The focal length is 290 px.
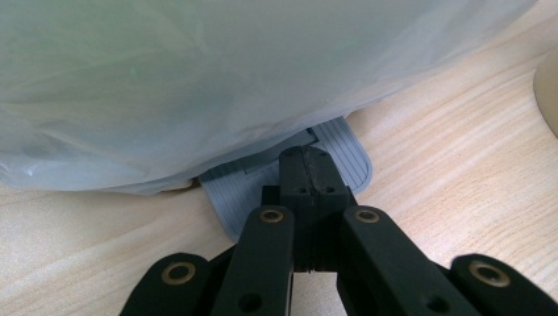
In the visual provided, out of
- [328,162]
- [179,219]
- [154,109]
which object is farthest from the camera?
[179,219]

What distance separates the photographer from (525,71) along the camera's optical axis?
18.5 centimetres

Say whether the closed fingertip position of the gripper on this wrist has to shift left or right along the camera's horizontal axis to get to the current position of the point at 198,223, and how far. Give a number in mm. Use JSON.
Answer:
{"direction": "left", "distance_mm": 44}

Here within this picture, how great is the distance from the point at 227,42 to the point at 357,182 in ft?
0.300

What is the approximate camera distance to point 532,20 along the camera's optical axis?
0.714 feet

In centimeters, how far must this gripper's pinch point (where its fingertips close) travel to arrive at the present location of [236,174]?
2.6

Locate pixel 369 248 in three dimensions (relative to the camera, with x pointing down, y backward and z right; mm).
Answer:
(19, -60, 19)

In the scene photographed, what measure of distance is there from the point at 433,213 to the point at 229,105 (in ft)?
0.359

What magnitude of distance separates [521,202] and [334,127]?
3.77 inches

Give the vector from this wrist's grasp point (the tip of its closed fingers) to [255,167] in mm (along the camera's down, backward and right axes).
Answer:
(-4, 0, -19)

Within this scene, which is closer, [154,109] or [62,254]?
[154,109]

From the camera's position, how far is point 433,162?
0.469ft

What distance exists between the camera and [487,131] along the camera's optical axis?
15.6 centimetres

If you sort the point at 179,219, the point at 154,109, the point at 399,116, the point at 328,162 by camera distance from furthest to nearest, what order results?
the point at 399,116
the point at 179,219
the point at 328,162
the point at 154,109

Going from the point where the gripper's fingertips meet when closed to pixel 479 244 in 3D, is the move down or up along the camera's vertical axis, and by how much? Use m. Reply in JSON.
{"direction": "down", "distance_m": 0.030}

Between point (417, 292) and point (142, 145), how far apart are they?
0.066 meters

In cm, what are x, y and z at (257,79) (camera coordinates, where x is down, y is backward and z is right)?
(-1.7, -6.1, -0.5)

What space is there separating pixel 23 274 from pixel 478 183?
0.648ft

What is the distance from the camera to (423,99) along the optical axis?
16.5 cm

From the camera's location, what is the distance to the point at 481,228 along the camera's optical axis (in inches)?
4.98

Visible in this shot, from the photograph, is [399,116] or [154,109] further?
[399,116]

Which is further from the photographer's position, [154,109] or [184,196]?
[184,196]

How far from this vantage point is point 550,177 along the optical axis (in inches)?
5.65

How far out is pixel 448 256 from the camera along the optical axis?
0.119 metres

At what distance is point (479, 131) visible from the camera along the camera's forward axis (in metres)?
0.156

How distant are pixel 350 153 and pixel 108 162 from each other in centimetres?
9.5

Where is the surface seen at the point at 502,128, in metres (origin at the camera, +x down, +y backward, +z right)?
(-0.017, -0.158, 0.124)
